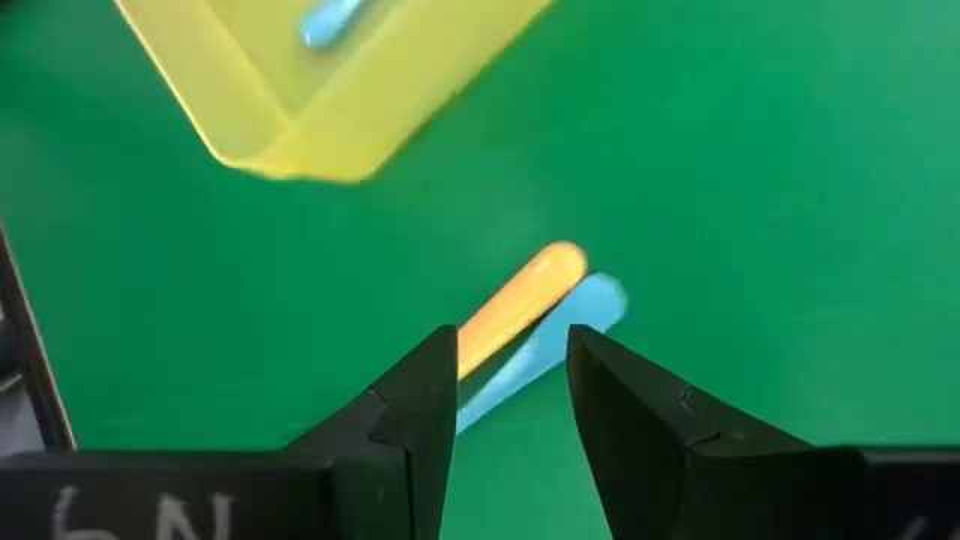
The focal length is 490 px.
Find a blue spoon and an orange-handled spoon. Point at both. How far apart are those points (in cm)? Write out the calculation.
Blue spoon: at (591, 306), depth ≈ 18.4 cm
Orange-handled spoon: at (551, 275), depth ≈ 18.7 cm
Difference across the image ≈ 1.9 cm
Depth difference = 18.7 − 18.4 = 0.3 cm
Distance = √(difference across the image² + depth difference²) = √(1.9² + 0.3²) = 1.9 cm
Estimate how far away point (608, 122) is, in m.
0.192
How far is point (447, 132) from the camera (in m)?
0.213
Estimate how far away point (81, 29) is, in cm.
29.4
